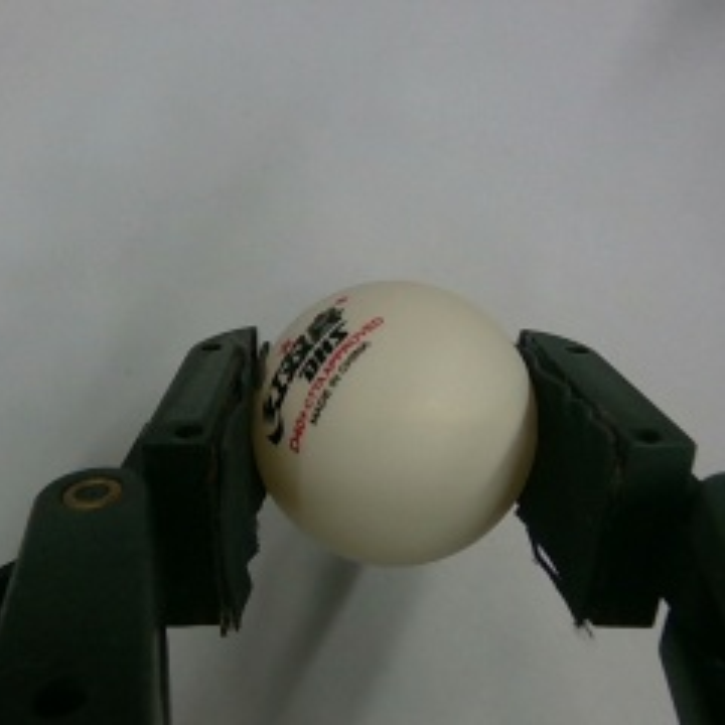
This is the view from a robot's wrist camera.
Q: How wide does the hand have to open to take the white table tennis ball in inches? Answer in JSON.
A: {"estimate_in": 1.3}
